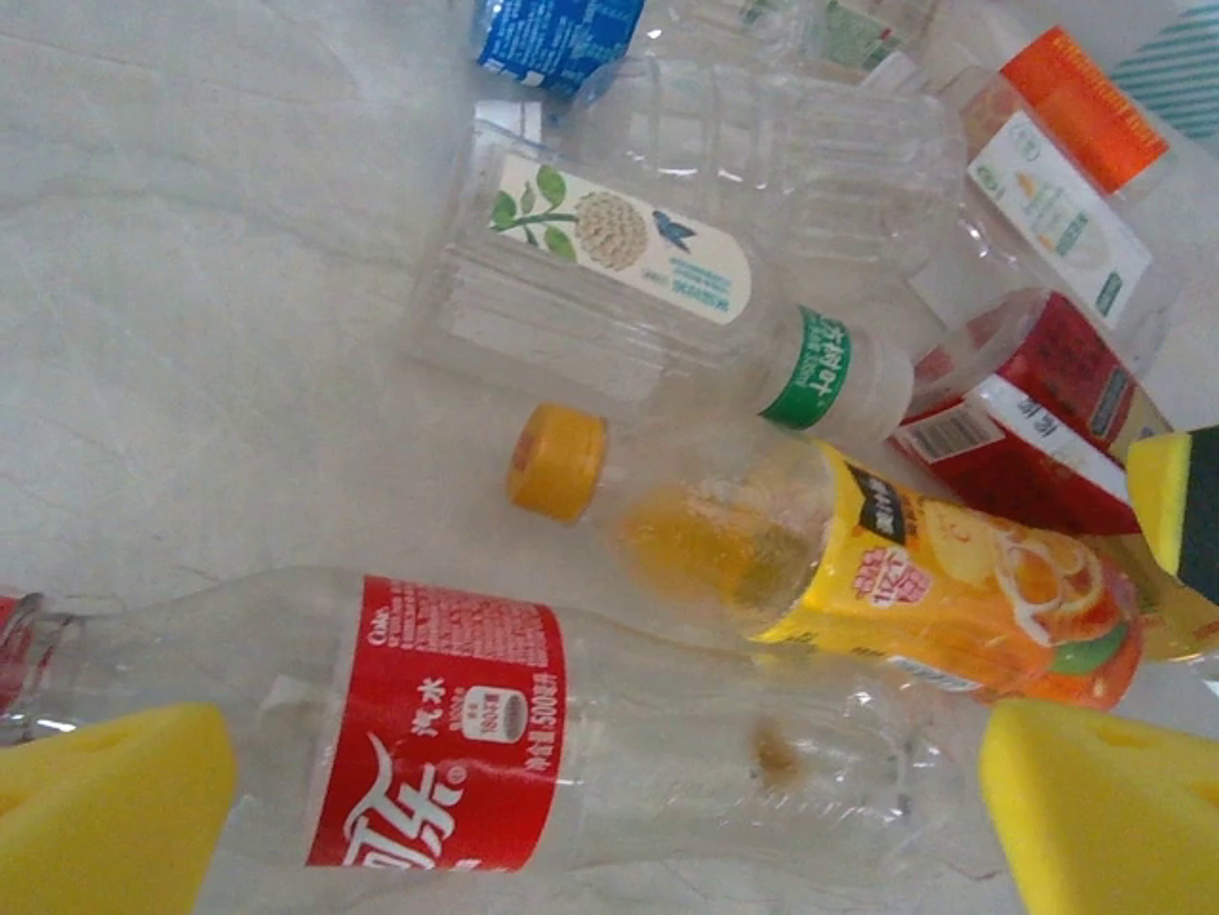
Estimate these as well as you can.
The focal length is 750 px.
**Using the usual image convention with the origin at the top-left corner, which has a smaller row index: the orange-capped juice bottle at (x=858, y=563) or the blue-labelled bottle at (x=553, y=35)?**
the blue-labelled bottle

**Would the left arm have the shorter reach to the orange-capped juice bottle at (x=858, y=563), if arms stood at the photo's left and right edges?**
no

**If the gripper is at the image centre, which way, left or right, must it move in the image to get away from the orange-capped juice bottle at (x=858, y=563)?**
left

